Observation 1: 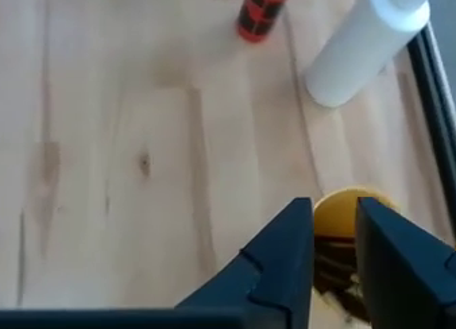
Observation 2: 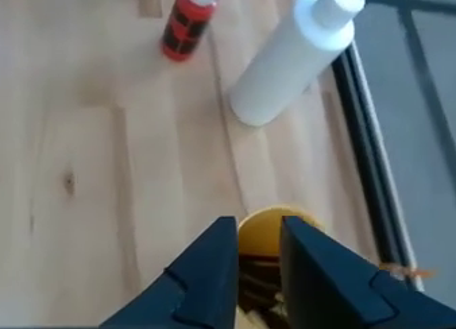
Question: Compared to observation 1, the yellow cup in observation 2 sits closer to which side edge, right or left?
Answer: left

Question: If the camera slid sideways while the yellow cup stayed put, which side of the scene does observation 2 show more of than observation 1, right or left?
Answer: right

